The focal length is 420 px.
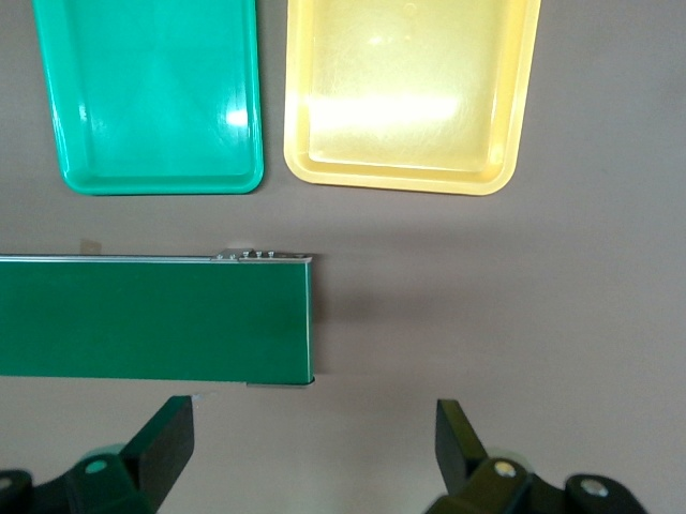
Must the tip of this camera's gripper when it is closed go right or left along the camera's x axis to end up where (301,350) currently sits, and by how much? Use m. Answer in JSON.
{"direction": "left", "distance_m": 0.041}

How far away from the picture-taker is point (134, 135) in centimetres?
51.2

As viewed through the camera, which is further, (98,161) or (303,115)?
(98,161)

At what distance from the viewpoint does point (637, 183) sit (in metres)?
0.490

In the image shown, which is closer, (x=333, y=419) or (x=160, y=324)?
(x=160, y=324)

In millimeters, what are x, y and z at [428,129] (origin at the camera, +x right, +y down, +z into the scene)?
(97, -153, 489)

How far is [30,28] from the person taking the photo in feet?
1.614

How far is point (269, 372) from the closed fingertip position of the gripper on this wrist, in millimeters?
353

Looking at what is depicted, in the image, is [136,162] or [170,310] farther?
[136,162]

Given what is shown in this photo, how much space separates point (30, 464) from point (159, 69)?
0.621 metres

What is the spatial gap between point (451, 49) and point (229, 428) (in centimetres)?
58.0

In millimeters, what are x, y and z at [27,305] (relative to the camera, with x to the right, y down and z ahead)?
(-386, 57, 497)

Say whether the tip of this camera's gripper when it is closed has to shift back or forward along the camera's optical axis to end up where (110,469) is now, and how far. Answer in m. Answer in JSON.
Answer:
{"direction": "back", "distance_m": 0.059}

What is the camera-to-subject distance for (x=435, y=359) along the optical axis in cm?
55.6

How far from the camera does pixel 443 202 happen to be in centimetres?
50.8

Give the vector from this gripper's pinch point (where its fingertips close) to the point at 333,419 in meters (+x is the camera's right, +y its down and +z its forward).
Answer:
(-0.006, 0.168, 0.422)

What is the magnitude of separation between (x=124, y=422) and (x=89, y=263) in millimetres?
271

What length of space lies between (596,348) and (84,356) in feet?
2.139

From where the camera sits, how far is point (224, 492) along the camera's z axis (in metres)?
0.627

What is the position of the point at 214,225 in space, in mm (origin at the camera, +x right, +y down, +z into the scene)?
(-168, -43, 533)

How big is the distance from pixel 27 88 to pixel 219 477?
1.930ft

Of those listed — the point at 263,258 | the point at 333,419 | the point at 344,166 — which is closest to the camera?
the point at 263,258

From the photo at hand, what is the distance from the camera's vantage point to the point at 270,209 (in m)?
0.523

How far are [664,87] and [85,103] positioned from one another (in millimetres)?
683

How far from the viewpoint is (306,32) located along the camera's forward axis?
460 mm

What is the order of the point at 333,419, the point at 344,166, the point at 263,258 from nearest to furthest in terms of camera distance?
the point at 263,258, the point at 344,166, the point at 333,419

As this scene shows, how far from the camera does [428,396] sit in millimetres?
570
